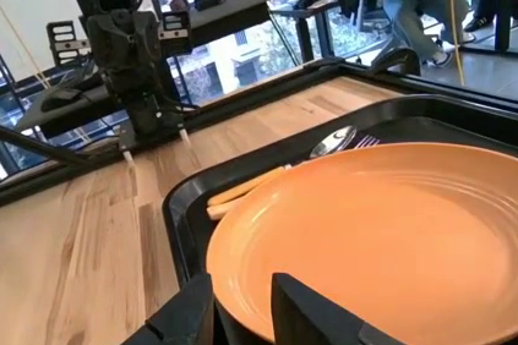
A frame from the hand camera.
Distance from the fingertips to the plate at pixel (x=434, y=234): twenty-six centimetres.
